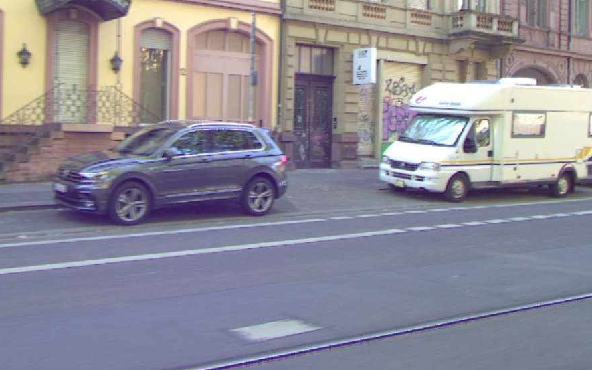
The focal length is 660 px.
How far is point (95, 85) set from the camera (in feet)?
53.8

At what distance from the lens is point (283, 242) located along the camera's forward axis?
8.94m

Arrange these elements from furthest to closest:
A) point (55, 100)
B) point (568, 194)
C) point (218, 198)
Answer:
point (568, 194) → point (55, 100) → point (218, 198)

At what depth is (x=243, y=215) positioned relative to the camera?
39.9ft

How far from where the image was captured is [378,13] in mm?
22682

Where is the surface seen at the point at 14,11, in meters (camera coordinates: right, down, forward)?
(-6.78, -4.02, 14.87)

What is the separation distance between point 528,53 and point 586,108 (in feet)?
33.3

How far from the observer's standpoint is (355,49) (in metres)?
21.5

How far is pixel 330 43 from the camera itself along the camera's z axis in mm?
21781

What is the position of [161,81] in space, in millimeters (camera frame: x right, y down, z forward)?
(-3823, -2795, 18288)

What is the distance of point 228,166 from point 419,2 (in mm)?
14791

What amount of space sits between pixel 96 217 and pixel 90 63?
22.5ft

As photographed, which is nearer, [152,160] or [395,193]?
[152,160]

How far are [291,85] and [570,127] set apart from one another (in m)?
8.99

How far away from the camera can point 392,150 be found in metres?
16.5

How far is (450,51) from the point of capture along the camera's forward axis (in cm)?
2516

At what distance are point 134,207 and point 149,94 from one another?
7.96 metres

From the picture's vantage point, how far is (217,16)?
61.1ft

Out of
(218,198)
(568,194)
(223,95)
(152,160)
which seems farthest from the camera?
(223,95)

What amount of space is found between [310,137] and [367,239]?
12.7 meters

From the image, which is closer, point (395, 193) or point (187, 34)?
point (395, 193)

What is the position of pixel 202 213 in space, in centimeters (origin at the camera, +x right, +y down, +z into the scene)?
(-171, 49, 1190)

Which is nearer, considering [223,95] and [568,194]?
[568,194]
